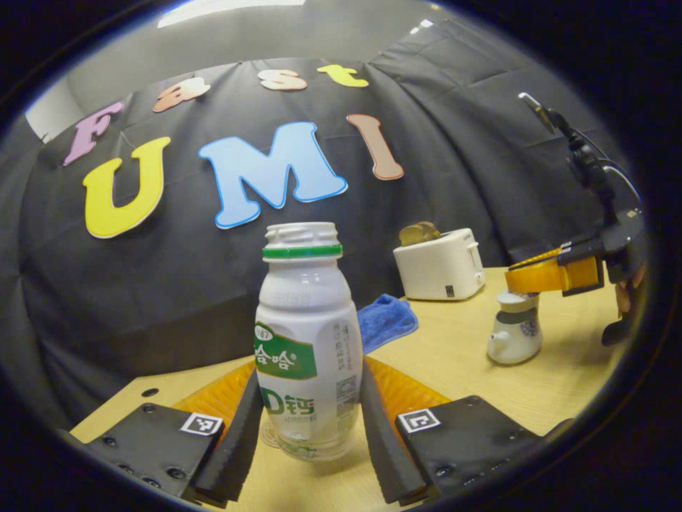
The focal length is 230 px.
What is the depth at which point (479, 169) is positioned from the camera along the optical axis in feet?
2.501

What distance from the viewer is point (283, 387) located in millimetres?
89

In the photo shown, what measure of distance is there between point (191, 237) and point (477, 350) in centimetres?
61.6

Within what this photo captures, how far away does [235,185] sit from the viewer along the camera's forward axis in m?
0.503

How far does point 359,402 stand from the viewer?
108mm

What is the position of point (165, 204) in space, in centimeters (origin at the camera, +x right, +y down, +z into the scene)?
(-44.5, -15.8, 44.3)

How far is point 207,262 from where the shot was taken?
463 millimetres

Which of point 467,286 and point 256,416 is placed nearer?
point 256,416

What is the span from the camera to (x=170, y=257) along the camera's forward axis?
43.6 centimetres

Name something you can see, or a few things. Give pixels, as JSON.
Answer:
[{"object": "water bottle", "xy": [306, 334]}, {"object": "small white teapot", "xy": [514, 338]}]

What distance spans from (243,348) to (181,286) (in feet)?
0.752

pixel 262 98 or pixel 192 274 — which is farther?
pixel 262 98

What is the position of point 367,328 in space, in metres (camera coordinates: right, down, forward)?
(0.055, 0.158, 0.421)

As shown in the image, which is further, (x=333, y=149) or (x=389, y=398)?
(x=333, y=149)

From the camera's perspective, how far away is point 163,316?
413 mm

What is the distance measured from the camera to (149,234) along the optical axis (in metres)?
0.423

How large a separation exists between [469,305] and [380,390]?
0.400 metres

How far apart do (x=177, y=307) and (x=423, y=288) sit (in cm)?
62.2
